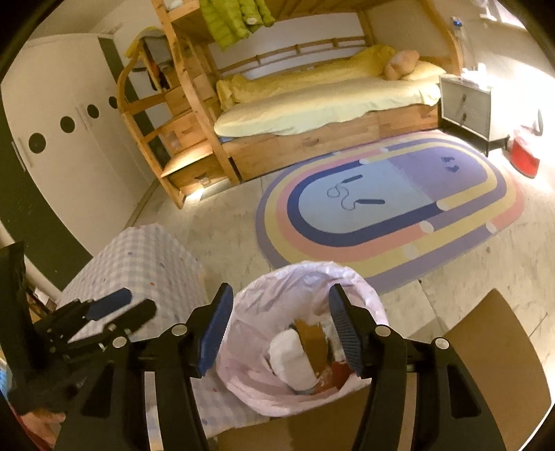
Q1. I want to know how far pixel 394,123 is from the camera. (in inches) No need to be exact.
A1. It's 42 in away.

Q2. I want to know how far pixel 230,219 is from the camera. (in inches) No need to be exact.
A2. It's 41 in away.

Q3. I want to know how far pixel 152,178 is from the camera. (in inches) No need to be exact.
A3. It's 77 in away.

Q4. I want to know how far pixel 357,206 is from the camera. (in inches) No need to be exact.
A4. It's 33 in away.

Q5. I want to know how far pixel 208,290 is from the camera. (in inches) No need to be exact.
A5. It's 31 in away.

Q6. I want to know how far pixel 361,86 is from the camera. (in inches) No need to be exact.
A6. It's 45 in away.

